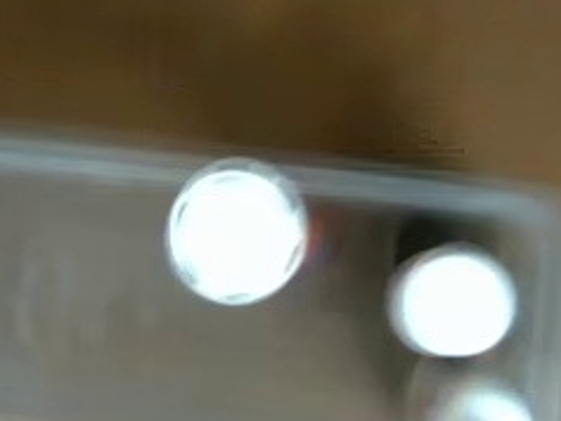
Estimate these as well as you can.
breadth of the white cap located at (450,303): 3.6 centimetres.
